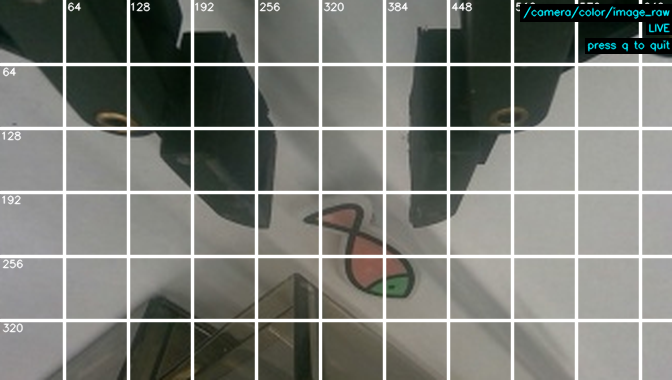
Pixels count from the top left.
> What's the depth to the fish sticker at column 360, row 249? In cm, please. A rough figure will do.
~14 cm.
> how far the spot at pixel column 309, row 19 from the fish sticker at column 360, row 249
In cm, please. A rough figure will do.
~7 cm.
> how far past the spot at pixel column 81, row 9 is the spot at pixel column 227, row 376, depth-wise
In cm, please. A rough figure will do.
~5 cm.
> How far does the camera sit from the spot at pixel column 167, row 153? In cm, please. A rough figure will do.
~7 cm.
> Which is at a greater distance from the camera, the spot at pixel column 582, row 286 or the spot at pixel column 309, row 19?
The spot at pixel column 582, row 286.
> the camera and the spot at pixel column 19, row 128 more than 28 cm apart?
No.
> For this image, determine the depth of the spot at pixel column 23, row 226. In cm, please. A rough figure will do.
~14 cm.
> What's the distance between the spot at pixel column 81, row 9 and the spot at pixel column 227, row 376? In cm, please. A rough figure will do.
~8 cm.
